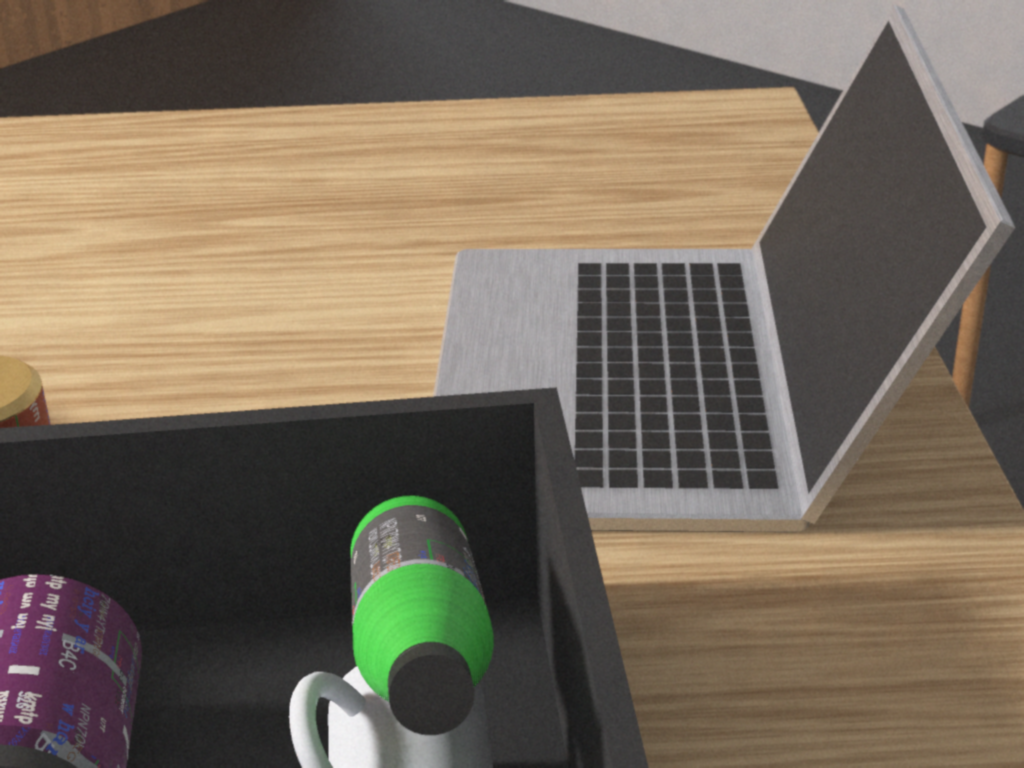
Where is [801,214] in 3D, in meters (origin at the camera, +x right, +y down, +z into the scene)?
(0.188, -0.110, 1.023)

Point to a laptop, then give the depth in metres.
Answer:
(754, 332), 1.001 metres

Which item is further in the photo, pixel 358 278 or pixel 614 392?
pixel 358 278

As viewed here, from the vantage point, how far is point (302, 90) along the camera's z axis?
3408 mm

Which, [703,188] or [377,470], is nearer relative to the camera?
[377,470]

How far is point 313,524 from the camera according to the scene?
759 mm

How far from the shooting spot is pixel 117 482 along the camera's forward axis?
28.93 inches

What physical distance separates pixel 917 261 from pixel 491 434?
0.808ft

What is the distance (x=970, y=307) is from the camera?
2131mm

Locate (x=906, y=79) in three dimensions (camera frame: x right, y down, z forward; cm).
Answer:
(23.3, -17.9, 93.0)

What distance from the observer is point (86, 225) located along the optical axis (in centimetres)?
118.2

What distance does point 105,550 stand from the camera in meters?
0.76

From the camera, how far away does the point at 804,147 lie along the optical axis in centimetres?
127.5

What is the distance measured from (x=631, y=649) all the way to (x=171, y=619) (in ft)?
0.75

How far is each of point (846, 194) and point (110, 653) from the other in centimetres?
52.2

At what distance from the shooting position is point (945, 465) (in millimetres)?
893

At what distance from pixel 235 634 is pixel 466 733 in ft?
0.61
